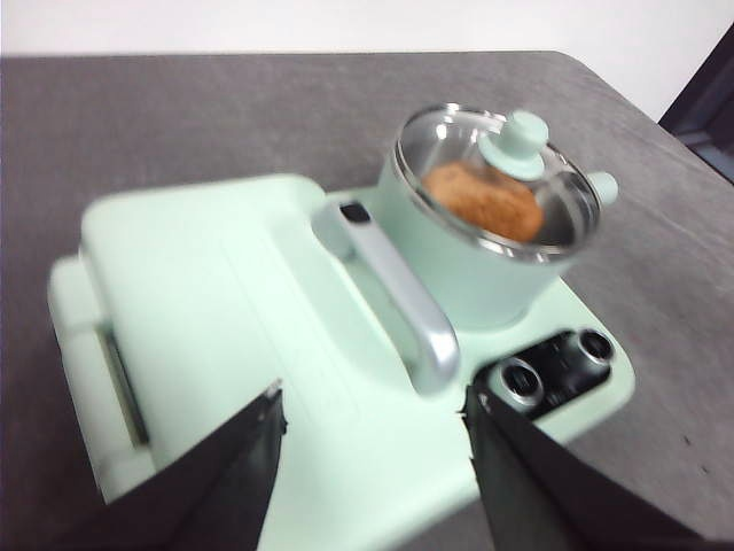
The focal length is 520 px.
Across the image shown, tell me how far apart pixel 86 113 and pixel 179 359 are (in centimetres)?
34.7

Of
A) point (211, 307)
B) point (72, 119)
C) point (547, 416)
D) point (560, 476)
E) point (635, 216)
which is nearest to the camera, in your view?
point (560, 476)

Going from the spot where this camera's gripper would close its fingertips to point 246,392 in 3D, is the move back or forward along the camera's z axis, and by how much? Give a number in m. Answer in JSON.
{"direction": "forward", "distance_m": 0.136}

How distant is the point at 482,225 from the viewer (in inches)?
14.25

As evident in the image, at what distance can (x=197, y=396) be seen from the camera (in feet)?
0.851

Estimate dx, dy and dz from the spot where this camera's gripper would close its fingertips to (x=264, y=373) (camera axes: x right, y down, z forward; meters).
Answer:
(-0.059, 0.025, 0.146)

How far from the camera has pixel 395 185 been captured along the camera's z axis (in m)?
0.349

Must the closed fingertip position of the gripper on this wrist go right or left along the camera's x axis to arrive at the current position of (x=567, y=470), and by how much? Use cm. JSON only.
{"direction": "right", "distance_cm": 3.0}

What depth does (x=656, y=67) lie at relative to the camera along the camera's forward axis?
124.8 cm

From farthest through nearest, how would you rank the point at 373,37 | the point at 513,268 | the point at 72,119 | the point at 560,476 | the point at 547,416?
1. the point at 373,37
2. the point at 72,119
3. the point at 547,416
4. the point at 513,268
5. the point at 560,476

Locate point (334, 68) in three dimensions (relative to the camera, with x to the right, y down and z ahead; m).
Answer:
(-0.055, -0.277, 0.695)

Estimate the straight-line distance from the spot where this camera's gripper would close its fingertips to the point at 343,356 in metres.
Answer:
0.169

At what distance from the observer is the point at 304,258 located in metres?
0.342

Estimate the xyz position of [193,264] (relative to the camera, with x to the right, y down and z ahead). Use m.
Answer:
(-0.109, -0.007, 0.311)

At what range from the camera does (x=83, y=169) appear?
0.449m

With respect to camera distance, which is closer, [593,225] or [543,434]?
[543,434]

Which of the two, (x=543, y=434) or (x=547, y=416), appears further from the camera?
(x=547, y=416)

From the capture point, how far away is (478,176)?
0.368 m

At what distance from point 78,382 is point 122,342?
28 millimetres

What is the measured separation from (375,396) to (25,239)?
0.293 m

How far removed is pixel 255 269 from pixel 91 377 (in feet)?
0.348

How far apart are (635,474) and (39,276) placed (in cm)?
47.6

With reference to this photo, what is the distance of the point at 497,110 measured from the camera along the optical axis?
0.756m

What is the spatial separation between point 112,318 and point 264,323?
79mm

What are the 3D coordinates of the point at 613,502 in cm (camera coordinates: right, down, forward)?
(3.3, 3.2, 7.3)

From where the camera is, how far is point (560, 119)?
79.9cm

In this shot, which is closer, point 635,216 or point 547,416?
point 547,416
